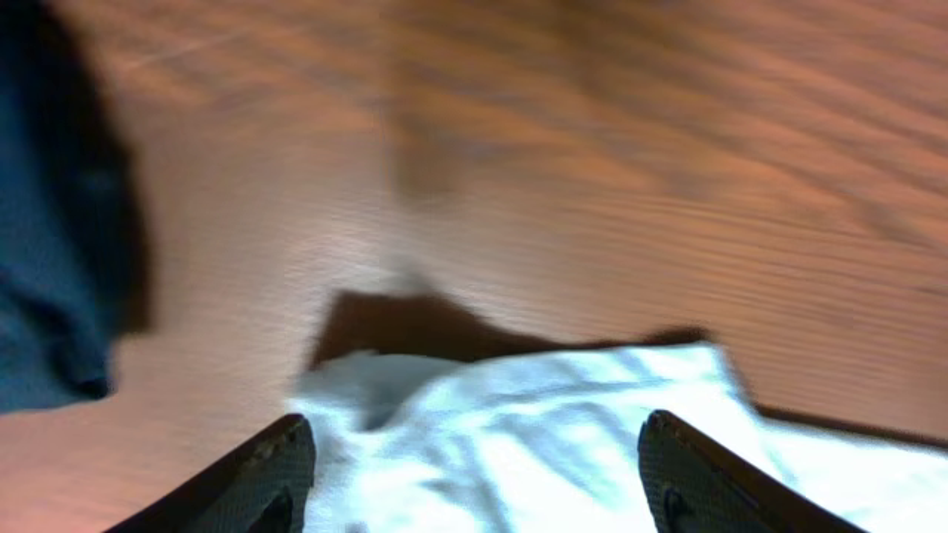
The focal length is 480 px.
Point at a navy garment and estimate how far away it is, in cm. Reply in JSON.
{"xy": [67, 258], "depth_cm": 14.1}
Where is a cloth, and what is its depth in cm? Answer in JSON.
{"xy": [485, 446], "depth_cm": 19.3}
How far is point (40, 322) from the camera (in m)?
0.14
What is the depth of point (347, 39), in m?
0.16
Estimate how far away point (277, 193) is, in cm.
16.9
